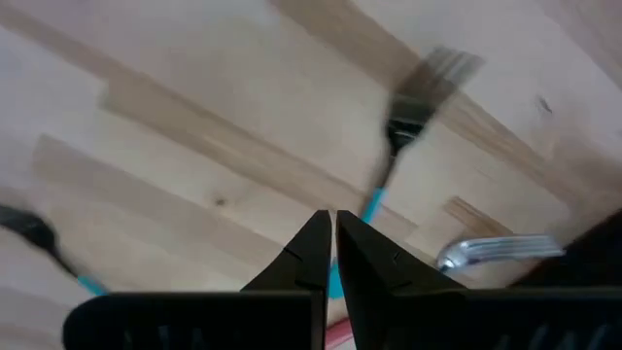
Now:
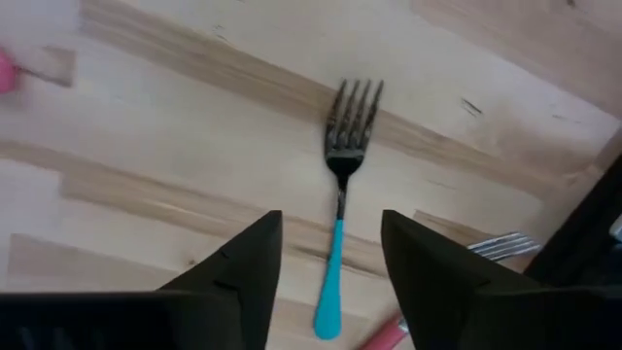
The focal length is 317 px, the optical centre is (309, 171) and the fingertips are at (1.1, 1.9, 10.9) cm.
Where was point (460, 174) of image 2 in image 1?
[509, 170]
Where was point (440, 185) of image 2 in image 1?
[487, 176]
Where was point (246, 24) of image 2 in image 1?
out of view
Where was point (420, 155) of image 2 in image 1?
[478, 142]
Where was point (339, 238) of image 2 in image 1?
[373, 206]
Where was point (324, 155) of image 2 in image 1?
[385, 119]
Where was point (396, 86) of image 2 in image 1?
[482, 67]
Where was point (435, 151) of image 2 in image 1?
[494, 142]
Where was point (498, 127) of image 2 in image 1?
[561, 133]
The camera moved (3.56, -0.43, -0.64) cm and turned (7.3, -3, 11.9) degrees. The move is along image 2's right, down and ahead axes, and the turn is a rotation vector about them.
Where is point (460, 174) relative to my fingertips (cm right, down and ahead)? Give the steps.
Same point in image 1: (509, 170)
Lens distortion: small
With the camera's turn undone = (509, 170) rotated by (-7.3, 3, -11.9) degrees = (532, 166)
Disparity in x = 532 - 460 = 72 px
Pixels from centre = 532 - 309 = 223 px
Depth = (focal length * move right - pixels from centre * move ahead) / disparity = (317 * 3.56 - 223 * (-0.64)) / 72 = (1128.52 - (-142.72)) / 72 = 1271.24 / 72 = 17.7 cm
Right of the camera = (x - centre x) * depth / focal length = (460 - 309) * 17.7 / 317 = 8.4 cm
Down from the camera = (y - centre y) * depth / focal length = (174 - 171) * 17.7 / 317 = 0.2 cm
From the fingertips = (right, down, depth) - fingertips = (8.4, 0.2, 17.7) - (1.1, 1.9, 10.9) = (7.3, -1.7, 6.8) cm
Between the fingers? no
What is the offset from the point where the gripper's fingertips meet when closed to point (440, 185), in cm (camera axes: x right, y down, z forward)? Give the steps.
Same point in image 1: (487, 176)
Lens distortion: small
With the camera's turn undone = (487, 176) rotated by (-7.3, 3, -11.9) degrees = (511, 177)
Disparity in x = 511 - 440 = 71 px
Pixels from centre = 511 - 309 = 202 px
Depth = (focal length * move right - pixels from centre * move ahead) / disparity = (317 * 3.56 - 202 * (-0.64)) / 71 = (1128.52 - (-129.28)) / 71 = 1257.8 / 71 = 17.7 cm
Right of the camera = (x - centre x) * depth / focal length = (440 - 309) * 17.7 / 317 = 7.3 cm
Down from the camera = (y - centre y) * depth / focal length = (185 - 171) * 17.7 / 317 = 0.8 cm
From the fingertips = (right, down, depth) - fingertips = (7.3, 0.8, 17.7) - (1.1, 1.9, 10.9) = (6.2, -1.1, 6.8) cm
Between the fingers? no
